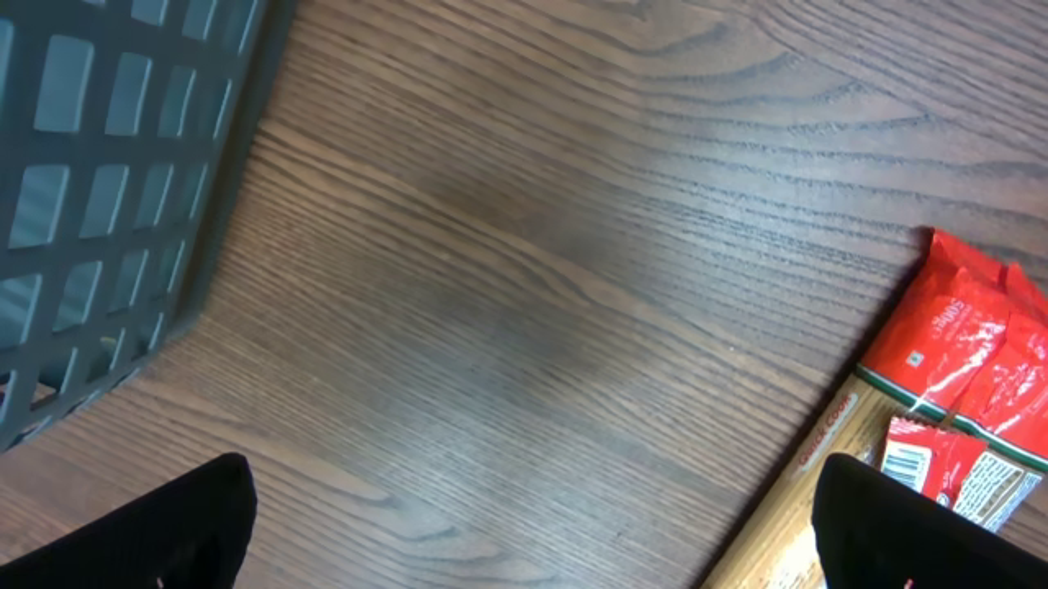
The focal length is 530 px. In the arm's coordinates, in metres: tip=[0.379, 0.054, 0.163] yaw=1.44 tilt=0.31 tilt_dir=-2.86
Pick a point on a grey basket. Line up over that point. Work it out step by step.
Grey basket: at (136, 76)
Going straight down, the gripper lands at: (568, 304)
Offset right in the image: about -0.133 m
Offset up in the image: about 0.087 m
Image right, in the arm's axes = (cos(yaw), sin(yaw)) = (cos(1.44), sin(1.44)) = (0.130, 0.991)
Image up, in the arm's axes = (-sin(yaw), cos(yaw)) = (-0.991, 0.130)
Move = offset right * image right + offset up * image up = -0.133 * (0.130, 0.991) + 0.087 * (-0.991, 0.130) = (-0.104, -0.120) m
New position = tip + move = (0.379, 0.054) + (-0.104, -0.120) = (0.275, -0.066) m
Distance to move = sqrt((-0.104)^2 + (-0.120)^2) = 0.159 m
Lined up before moving (within 0.02 m)? 0.159 >= 0.02, so no
